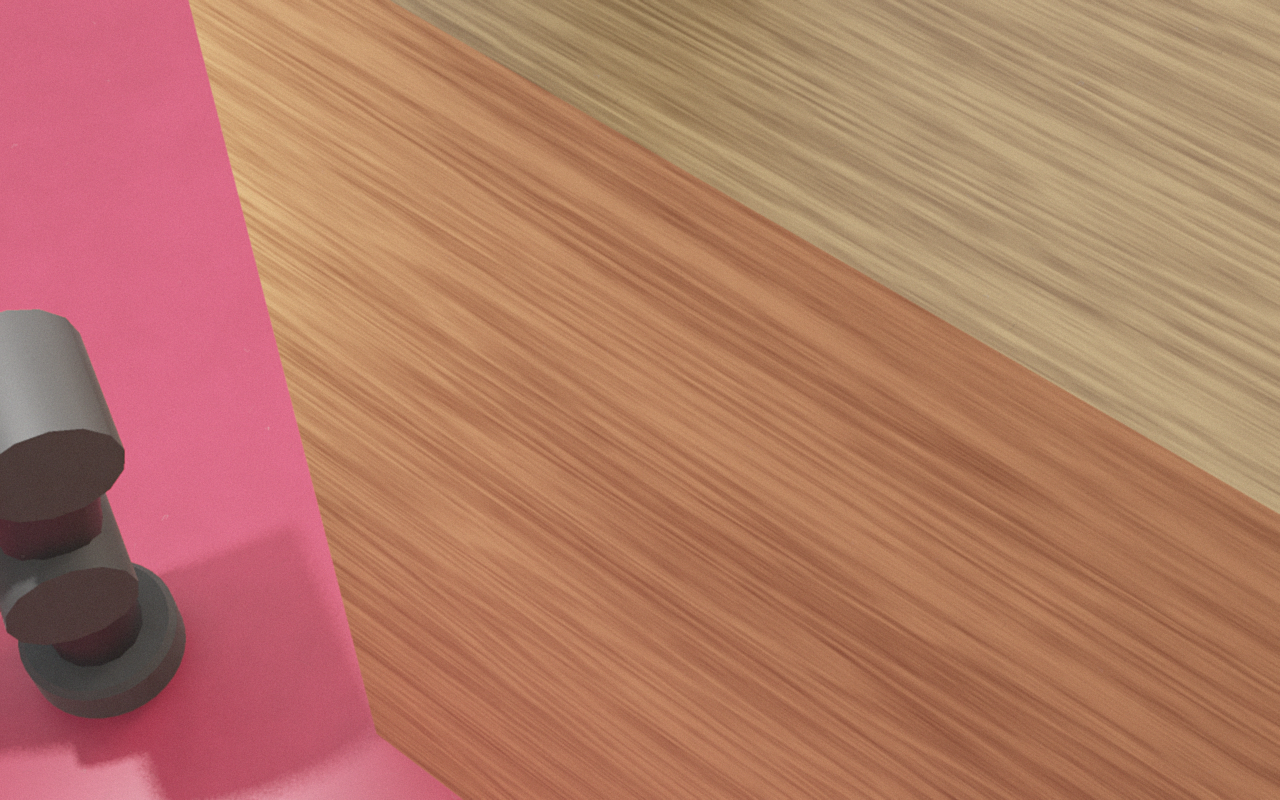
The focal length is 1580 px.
Say how far the spot at <1055, 592> is from the spot at <407, 754>. Use inches. A rough figure will do.
24 inches.

Is the spot at <223, 166> farther from the camera than the spot at <407, 754>, or is it the other way around?
The spot at <223, 166>.

what depth is the spot at <1055, 592> at
Use inches. A rough figure will do.
16 inches.

Checking: how far is the spot at <170, 711> from my camera right now? Use inches. A rough figure will do.
37 inches.

How far off is the spot at <102, 629> from whoever took this picture? Use inches. A rough figure will do.
35 inches.

Depth of the spot at <208, 510> from the viewer? Use inches. A rough figure will do.
40 inches.

Say the depth of the spot at <124, 677>. Use inches. A rough figure will do.
36 inches.

